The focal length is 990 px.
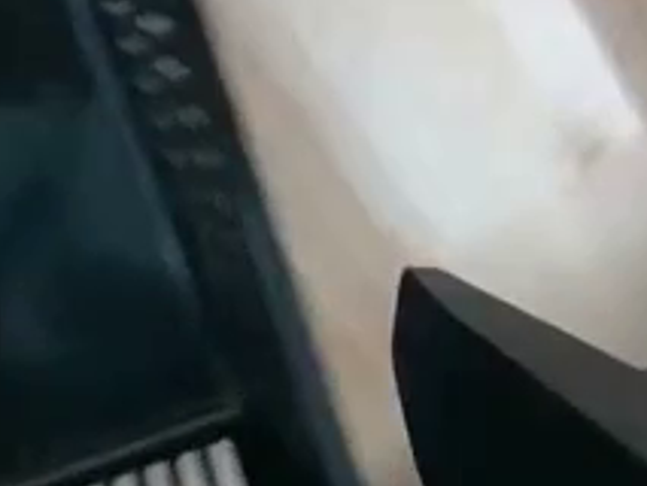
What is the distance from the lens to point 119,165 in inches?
7.49

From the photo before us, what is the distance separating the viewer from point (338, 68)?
0.641 ft

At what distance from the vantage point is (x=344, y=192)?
0.207 metres

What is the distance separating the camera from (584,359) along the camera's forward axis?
8.8cm

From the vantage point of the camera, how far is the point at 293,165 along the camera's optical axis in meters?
0.201

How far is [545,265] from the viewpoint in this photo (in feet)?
0.741

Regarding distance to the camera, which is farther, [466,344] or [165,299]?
[165,299]

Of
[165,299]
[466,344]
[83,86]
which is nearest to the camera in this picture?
[466,344]

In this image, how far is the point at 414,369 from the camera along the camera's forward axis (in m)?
0.105

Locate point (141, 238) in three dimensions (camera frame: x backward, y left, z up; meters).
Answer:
(-0.198, 0.037, 0.001)

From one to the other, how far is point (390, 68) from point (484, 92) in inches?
0.80

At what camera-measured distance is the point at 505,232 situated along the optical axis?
0.723ft

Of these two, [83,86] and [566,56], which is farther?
[566,56]

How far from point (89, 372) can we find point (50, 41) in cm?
7.2

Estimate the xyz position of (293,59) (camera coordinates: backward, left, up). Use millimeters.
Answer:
(-192, 6, 36)

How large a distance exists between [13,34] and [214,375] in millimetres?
85

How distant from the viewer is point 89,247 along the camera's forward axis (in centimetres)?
19.6

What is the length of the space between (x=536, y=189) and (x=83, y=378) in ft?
0.337

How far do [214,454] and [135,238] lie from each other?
0.054 m

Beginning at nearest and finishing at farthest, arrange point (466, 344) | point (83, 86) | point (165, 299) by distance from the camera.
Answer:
point (466, 344)
point (83, 86)
point (165, 299)

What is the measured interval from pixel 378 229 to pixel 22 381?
0.081 m

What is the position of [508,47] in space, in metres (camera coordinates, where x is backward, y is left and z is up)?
(-0.203, -0.035, 0.039)

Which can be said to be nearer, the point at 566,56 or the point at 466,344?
the point at 466,344
